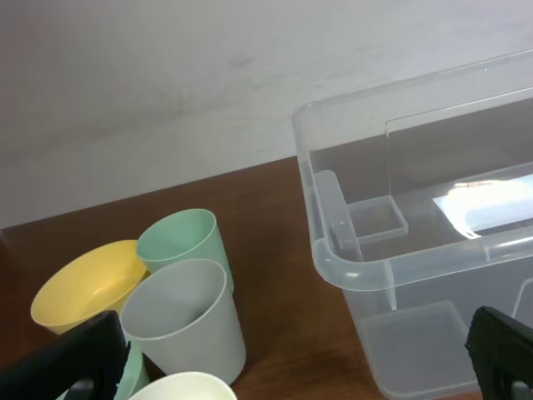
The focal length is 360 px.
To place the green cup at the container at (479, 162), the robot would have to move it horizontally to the right in the image.
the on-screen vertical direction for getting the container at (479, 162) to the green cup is down
